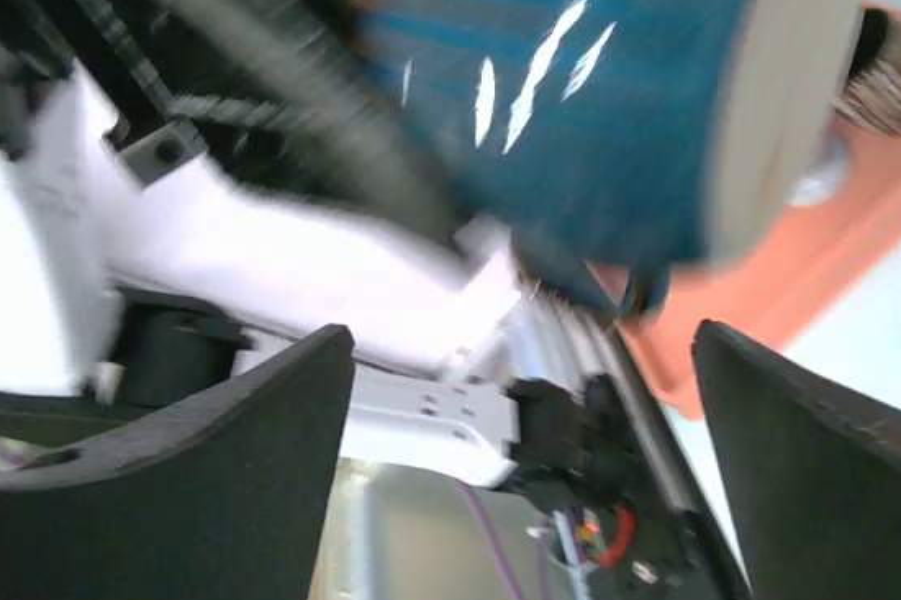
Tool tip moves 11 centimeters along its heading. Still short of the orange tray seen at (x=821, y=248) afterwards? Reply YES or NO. YES
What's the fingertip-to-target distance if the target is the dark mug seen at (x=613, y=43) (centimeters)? 8 centimeters
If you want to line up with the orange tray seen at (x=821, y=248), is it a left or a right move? right
